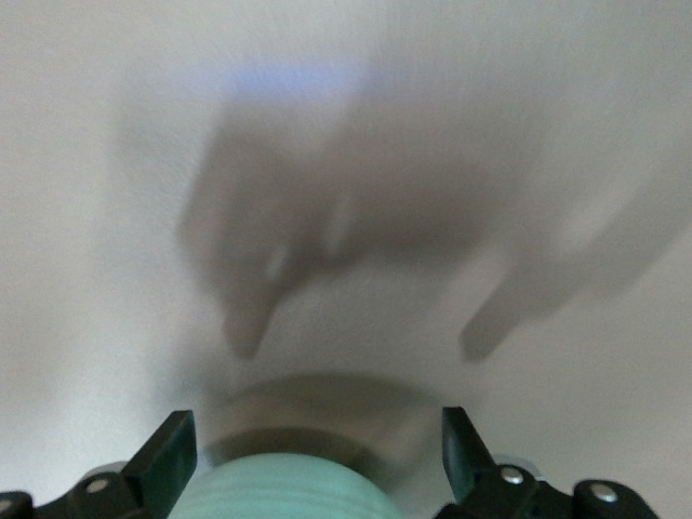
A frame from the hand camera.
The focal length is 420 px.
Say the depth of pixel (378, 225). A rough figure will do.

around 0.15 meters

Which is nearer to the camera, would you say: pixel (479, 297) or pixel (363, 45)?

pixel (363, 45)

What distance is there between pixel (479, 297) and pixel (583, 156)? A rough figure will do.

around 0.06 meters

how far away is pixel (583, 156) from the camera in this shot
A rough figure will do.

around 0.13 meters

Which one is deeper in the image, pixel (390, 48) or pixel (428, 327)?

pixel (428, 327)

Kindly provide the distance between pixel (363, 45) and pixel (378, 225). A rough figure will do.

around 0.06 meters

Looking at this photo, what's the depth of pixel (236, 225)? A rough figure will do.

around 0.15 meters

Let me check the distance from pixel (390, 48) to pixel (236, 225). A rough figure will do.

around 0.08 meters

